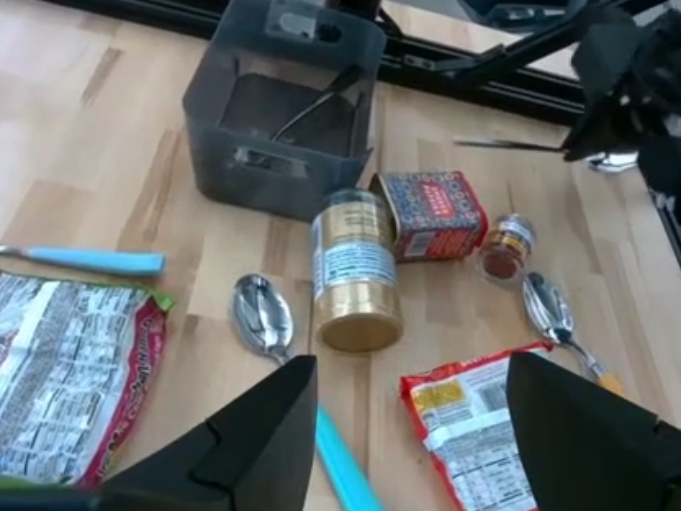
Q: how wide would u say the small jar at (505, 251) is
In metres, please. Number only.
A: 0.037
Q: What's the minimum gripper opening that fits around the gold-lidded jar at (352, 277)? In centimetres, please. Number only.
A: 5.5
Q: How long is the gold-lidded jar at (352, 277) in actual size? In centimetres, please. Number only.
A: 11.8
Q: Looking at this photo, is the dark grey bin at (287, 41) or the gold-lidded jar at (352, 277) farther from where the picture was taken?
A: dark grey bin
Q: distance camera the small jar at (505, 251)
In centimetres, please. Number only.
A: 43.5
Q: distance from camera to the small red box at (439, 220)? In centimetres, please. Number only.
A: 41.6
